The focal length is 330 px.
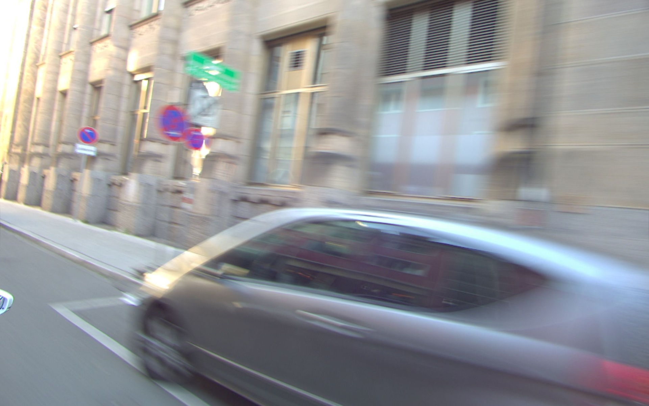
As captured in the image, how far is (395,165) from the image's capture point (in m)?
6.36

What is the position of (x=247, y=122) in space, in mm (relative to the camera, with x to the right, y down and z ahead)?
(-1972, -2164, 8406)

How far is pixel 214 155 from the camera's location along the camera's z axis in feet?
26.5

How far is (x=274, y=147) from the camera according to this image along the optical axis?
26.6 ft

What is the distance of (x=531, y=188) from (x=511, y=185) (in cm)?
25

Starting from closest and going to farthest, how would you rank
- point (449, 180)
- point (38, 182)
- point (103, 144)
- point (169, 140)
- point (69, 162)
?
point (169, 140)
point (449, 180)
point (103, 144)
point (69, 162)
point (38, 182)

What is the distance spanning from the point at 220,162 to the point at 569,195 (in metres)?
6.85

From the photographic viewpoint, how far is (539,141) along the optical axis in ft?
14.6

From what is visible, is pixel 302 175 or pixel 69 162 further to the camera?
pixel 69 162

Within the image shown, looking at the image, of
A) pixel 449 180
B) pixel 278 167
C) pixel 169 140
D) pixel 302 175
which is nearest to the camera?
pixel 169 140

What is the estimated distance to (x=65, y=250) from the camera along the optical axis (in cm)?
707

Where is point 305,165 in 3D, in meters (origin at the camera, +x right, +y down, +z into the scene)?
(-0.48, -1.06, 7.89)

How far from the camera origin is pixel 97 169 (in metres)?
11.8

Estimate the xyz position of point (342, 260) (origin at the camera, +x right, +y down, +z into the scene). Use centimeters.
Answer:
(18, 50, 363)

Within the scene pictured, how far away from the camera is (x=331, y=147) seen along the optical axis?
625cm

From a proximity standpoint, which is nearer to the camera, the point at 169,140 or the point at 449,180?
the point at 169,140

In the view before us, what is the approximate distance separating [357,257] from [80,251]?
658 centimetres

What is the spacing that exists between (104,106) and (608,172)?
1422cm

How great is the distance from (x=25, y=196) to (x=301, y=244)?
727 inches

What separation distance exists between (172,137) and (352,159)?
10.2ft

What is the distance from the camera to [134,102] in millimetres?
12437

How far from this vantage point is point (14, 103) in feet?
58.4

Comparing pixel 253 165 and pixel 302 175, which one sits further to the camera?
pixel 253 165
